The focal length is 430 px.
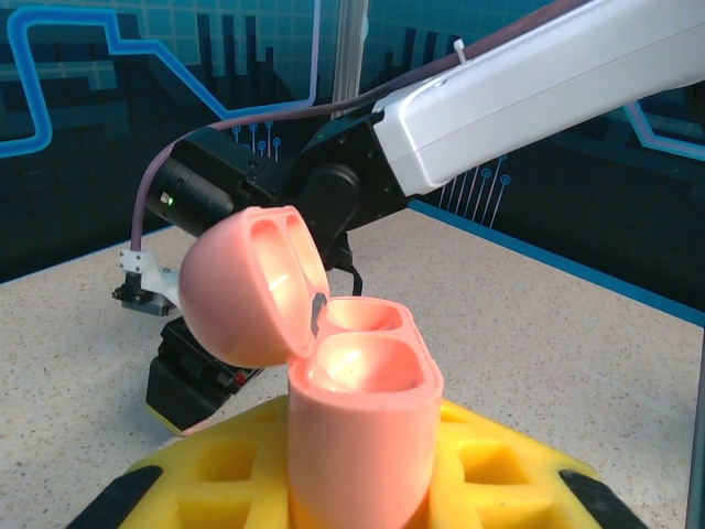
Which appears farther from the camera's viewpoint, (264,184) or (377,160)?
(264,184)

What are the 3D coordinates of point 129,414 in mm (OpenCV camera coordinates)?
(-201, 136, 383)

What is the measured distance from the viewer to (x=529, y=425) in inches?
16.40

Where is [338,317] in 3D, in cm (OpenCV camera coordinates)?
(-0.3, 1.1, 8.6)

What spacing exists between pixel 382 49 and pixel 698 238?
0.610 meters

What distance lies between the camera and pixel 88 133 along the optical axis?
1.812ft

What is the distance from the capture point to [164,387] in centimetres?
31.0

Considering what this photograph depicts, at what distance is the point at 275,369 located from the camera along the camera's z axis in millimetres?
446

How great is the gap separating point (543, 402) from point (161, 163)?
421mm

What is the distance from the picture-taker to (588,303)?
609 mm

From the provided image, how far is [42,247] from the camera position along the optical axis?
0.563 meters

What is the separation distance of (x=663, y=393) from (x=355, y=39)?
752mm

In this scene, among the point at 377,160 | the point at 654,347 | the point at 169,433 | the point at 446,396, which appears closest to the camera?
the point at 377,160

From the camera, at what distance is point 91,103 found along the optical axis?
541 millimetres

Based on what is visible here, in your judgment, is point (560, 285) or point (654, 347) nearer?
point (654, 347)

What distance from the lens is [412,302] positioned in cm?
57.0

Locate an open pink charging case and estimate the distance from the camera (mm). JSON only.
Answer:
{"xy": [364, 441], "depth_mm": 52}

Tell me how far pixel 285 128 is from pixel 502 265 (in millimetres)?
470
